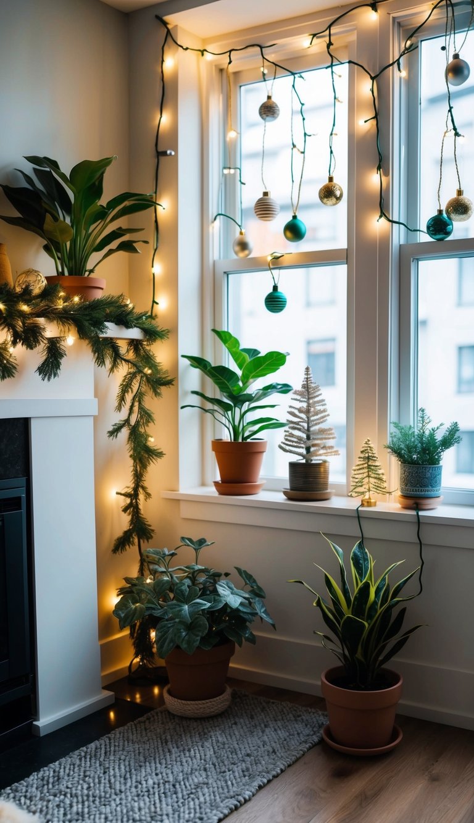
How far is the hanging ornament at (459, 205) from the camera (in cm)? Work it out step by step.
Endpoints: (468, 198), (450, 220)
Physical span ≈ 9.4 cm
Apparent span = √((468 − 450)² + (220 − 198)²) = 28 px
Focal length ≈ 750 px
Distance from the camera = focal length × physical span / apparent span = 750 × 9.4 / 28 = 251.8 cm
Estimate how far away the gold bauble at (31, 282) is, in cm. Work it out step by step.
Endpoints: (14, 282), (46, 282)
Physical span ≈ 10.3 cm
Apparent span = 46 − 14 = 32 px
Distance from the camera = focal length × physical span / apparent span = 750 × 10.3 / 32 = 241.4 cm
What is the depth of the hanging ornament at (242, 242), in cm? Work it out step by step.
Endpoints: (242, 230), (242, 258)
Physical span ≈ 11.7 cm
Apparent span = 258 − 230 = 28 px
Distance from the camera = focal length × physical span / apparent span = 750 × 11.7 / 28 = 313.4 cm
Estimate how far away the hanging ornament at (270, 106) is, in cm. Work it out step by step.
Endpoints: (269, 94), (268, 122)
Physical span ≈ 11.1 cm
Apparent span = √((269 − 268)² + (122 − 94)²) = 28 px
Distance from the camera = focal length × physical span / apparent span = 750 × 11.1 / 28 = 297.3 cm
